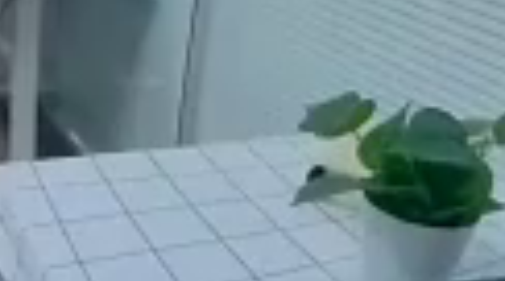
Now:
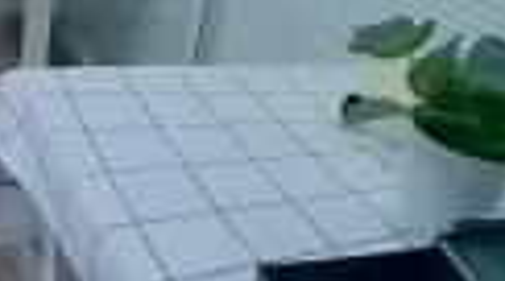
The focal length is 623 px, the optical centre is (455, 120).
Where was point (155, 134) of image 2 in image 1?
[125, 221]
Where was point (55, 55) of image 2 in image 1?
[43, 136]
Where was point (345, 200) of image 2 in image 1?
[309, 272]
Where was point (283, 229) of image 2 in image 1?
out of view
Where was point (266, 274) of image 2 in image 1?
out of view
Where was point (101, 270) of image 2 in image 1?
out of view
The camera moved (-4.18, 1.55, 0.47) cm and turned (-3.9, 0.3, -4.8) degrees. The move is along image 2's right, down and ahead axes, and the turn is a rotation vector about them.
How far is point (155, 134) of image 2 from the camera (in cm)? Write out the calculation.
Same point in image 1: (125, 221)
Lens distortion: too large to triangulate
Depth by eye ~ 53.8 cm
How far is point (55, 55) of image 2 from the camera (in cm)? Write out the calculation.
Same point in image 1: (43, 136)
Lens distortion: too large to triangulate
Depth by eye ~ 228.2 cm
